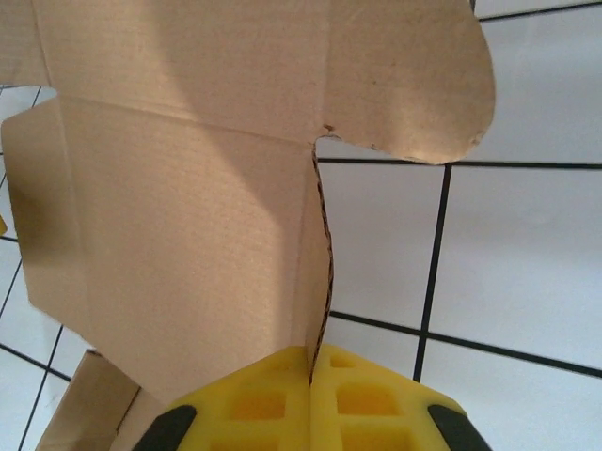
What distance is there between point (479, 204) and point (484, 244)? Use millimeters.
23
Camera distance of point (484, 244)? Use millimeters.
199
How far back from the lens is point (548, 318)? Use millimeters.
178
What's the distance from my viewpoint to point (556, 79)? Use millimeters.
206
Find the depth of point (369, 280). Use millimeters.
220
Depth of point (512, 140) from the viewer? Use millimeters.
207
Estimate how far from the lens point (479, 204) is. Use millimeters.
206
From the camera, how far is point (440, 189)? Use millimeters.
217
